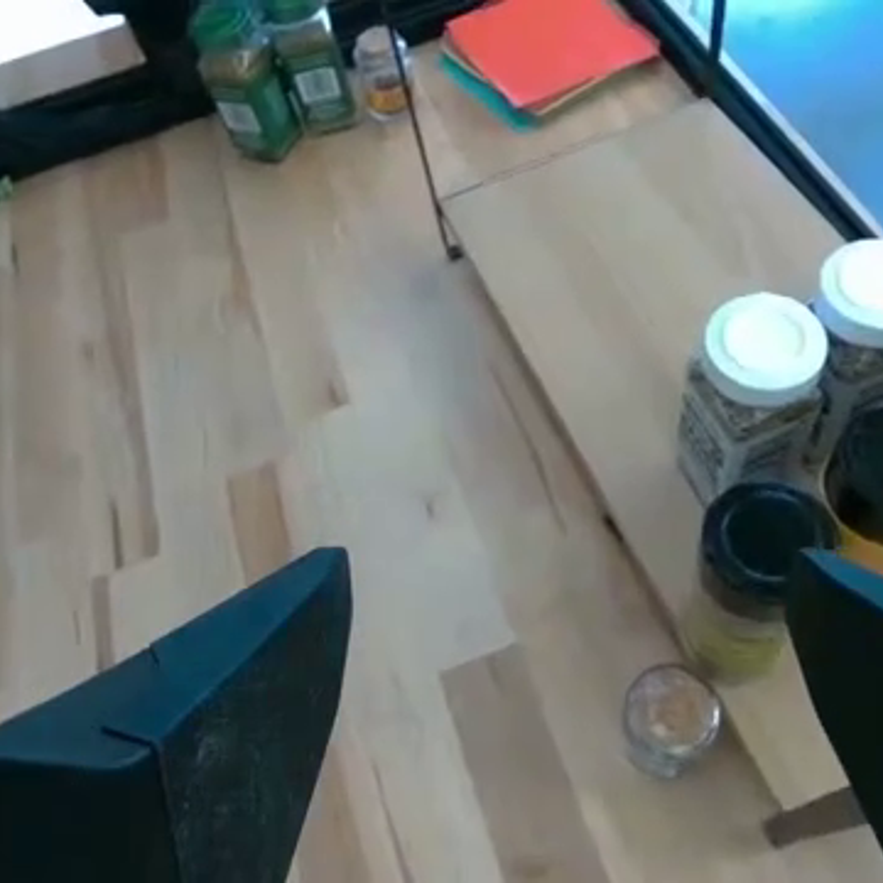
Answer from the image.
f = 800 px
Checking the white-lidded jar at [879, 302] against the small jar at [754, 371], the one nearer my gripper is the small jar.
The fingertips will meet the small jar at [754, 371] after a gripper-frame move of 8.3 cm right, 2.2 cm down and 18.7 cm forward.
